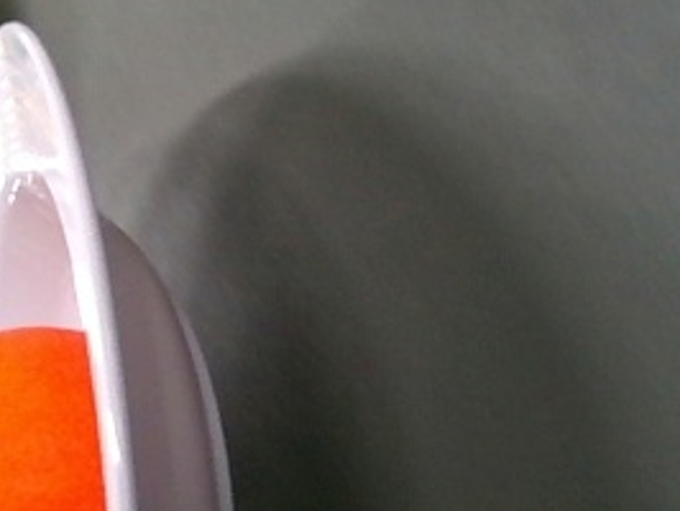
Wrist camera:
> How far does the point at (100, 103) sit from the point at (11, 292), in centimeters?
Roughly 8.4 centimeters.
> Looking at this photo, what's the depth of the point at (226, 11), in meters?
I'd say 0.238 meters.
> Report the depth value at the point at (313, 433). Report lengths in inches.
Around 8.3 inches.
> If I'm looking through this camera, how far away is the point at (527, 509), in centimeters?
Somewhere near 15.9 centimeters.
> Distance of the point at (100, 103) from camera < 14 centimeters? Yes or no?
no
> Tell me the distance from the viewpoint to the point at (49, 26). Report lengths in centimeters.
Its depth is about 35.4 centimeters.
